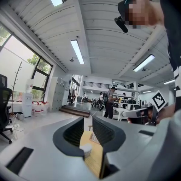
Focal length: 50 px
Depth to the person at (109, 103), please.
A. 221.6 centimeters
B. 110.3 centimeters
A. 221.6 centimeters

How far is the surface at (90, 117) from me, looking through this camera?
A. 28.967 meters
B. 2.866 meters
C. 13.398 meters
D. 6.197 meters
B. 2.866 meters

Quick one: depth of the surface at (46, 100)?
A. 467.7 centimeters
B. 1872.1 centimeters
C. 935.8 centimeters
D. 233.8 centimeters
D. 233.8 centimeters

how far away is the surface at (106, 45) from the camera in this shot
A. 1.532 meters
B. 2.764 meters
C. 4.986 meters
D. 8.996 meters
A. 1.532 meters

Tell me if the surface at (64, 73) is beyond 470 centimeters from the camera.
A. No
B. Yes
A. No

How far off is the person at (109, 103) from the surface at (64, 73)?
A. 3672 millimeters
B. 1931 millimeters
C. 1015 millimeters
A. 3672 millimeters

